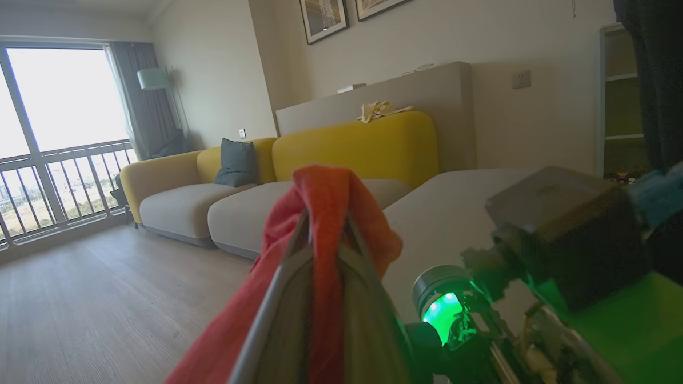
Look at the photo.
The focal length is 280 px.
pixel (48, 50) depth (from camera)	8 feet
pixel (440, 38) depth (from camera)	5 feet
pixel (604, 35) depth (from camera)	4 feet
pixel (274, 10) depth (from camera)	7 feet
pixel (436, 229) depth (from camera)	2 feet
